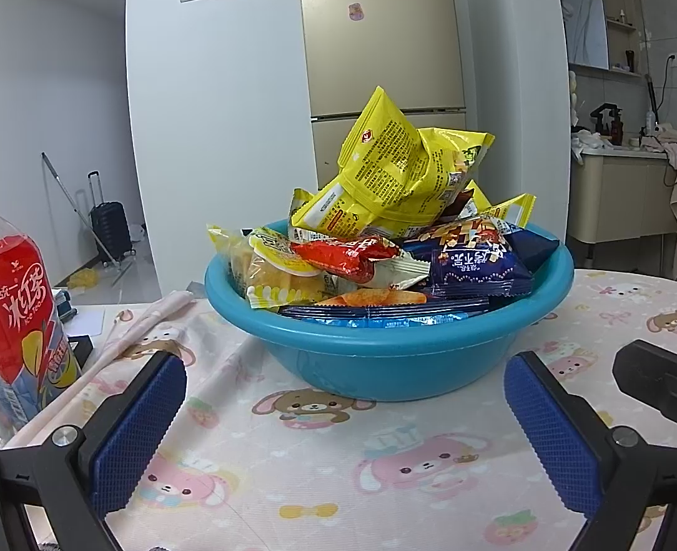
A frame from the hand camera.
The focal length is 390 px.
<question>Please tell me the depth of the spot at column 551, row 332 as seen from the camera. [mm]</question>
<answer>The spot at column 551, row 332 sits about 359mm away.</answer>
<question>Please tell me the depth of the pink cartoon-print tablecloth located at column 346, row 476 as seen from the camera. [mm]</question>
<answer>The pink cartoon-print tablecloth located at column 346, row 476 sits about 232mm away.</answer>
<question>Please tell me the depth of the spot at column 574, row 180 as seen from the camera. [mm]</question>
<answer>The spot at column 574, row 180 sits about 1371mm away.</answer>
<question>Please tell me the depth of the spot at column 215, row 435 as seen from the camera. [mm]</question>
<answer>The spot at column 215, row 435 sits about 272mm away.</answer>
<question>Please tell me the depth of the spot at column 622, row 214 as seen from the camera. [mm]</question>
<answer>The spot at column 622, row 214 sits about 1361mm away.</answer>
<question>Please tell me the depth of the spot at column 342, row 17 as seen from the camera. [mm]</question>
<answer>The spot at column 342, row 17 sits about 1026mm away.</answer>
